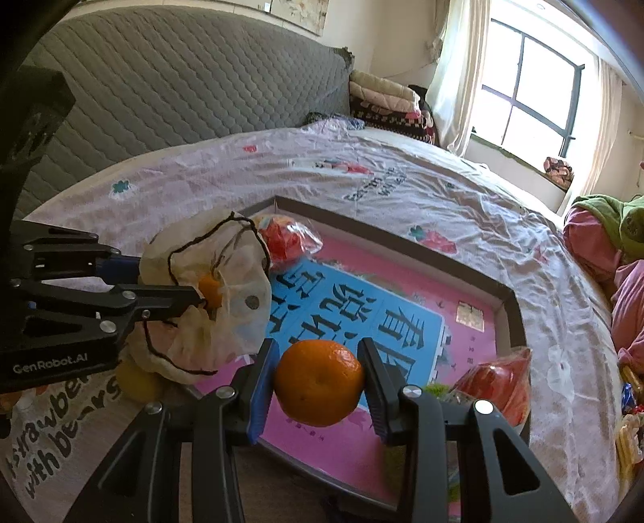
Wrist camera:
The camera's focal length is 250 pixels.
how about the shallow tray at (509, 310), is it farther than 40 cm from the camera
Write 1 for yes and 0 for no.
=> 0
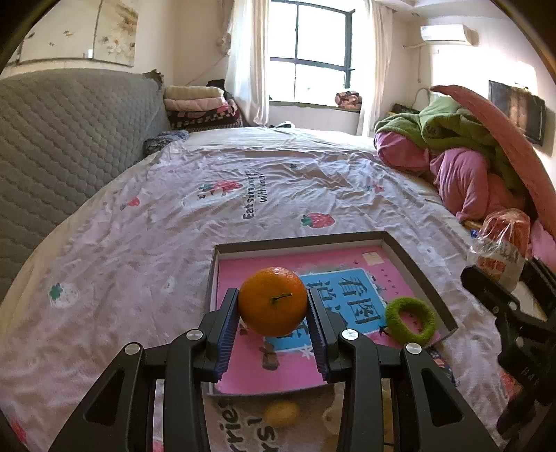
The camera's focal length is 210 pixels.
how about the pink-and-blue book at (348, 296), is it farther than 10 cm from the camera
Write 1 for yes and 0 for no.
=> 1
